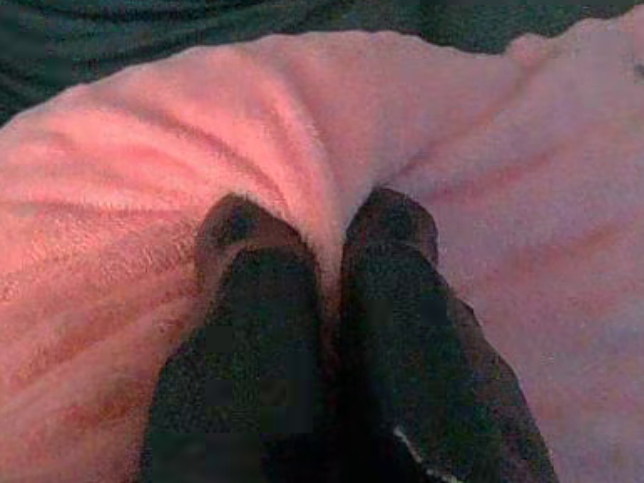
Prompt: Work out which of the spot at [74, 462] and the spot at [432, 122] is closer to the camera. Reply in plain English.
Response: The spot at [74, 462] is the nearer one.

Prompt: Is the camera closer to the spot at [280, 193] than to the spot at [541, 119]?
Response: Yes.

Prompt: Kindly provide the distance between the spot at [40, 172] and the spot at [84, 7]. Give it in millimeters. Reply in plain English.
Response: ~497 millimetres

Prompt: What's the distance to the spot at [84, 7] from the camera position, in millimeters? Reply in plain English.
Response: Estimated at 555 millimetres.

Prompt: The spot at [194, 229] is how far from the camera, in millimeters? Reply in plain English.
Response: Close to 105 millimetres.

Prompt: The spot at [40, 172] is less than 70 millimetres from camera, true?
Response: No.

